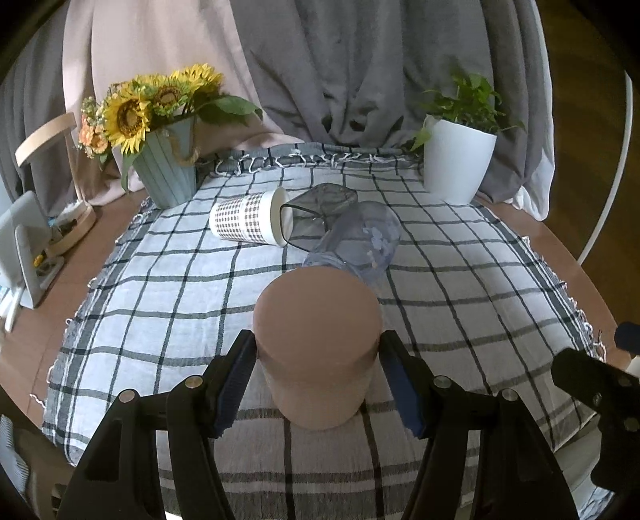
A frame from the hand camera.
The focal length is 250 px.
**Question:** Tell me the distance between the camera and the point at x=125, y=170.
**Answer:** Approximately 10.5 inches.

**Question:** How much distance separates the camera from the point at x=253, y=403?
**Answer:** Approximately 6.6 inches.

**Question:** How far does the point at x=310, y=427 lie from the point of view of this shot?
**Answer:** Approximately 5.9 inches.

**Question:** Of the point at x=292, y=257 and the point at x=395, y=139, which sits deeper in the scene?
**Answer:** The point at x=395, y=139.

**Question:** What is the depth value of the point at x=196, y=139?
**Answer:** Approximately 14.5 inches.

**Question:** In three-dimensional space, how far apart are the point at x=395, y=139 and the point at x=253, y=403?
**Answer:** Approximately 22.9 inches.

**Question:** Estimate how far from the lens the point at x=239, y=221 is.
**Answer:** Approximately 10.8 inches.

